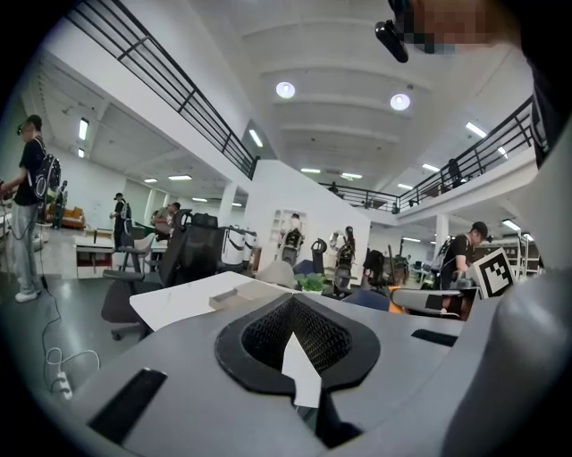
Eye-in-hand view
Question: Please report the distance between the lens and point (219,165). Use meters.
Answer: Its depth is about 2.86 m.

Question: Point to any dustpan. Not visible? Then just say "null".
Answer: null

